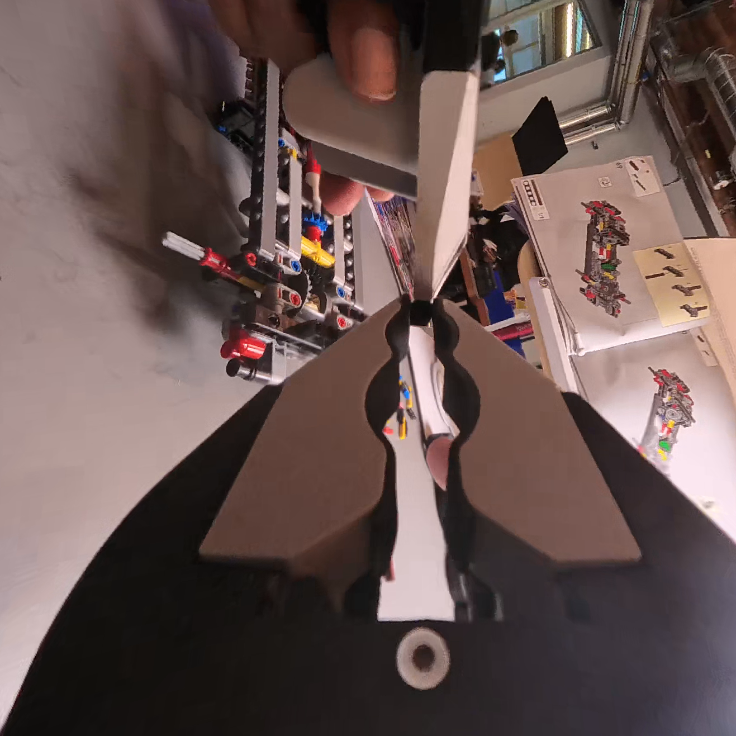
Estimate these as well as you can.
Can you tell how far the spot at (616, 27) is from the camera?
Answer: Roughly 422.6 cm
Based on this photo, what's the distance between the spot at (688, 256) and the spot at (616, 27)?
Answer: Roughly 555.1 cm
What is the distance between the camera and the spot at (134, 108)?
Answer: Roughly 19.4 cm
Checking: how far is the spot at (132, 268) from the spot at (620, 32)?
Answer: Roughly 546.3 cm
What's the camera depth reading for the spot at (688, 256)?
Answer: Roughly 50.1 cm
